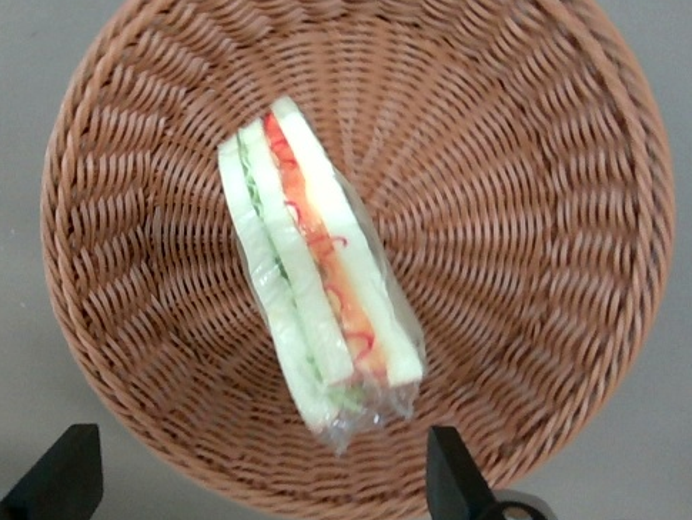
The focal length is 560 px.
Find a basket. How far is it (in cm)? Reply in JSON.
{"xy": [518, 163], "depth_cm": 28.7}
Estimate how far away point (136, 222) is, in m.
0.299
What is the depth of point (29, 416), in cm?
34.3
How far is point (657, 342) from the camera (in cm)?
31.7
